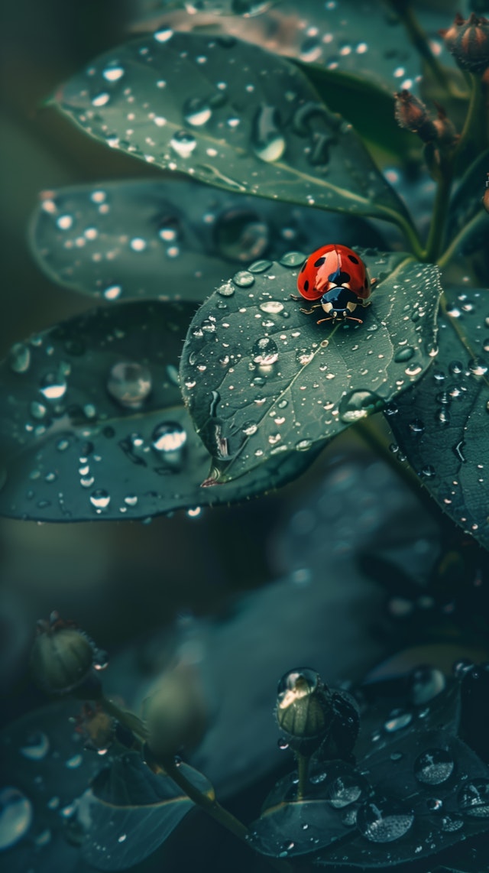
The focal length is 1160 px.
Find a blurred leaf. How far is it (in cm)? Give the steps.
Location: (170, 237)
Endpoints: (30, 241), (371, 228)
Apparent span = sqrt((371 - 30)**2 + (241 - 228)**2) = 341 px
True span ~ 3.1 cm
Distance = focal length * true span / apparent span = 1160 * 3.1 / 341 = 10.5 cm
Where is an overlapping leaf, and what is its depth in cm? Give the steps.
Location: (226, 123)
Endpoints: (74, 76), (404, 209)
Apparent span = sqrt((404 - 74)**2 + (209 - 76)**2) = 356 px
True span ~ 2.9 cm
Distance = focal length * true span / apparent span = 1160 * 2.9 / 356 = 9.4 cm
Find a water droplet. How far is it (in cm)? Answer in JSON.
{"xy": [267, 134], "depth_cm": 9.3}
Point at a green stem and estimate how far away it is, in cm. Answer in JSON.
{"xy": [439, 213], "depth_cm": 9.0}
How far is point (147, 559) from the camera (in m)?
0.113
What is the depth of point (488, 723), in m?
0.086
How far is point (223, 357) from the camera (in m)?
0.078
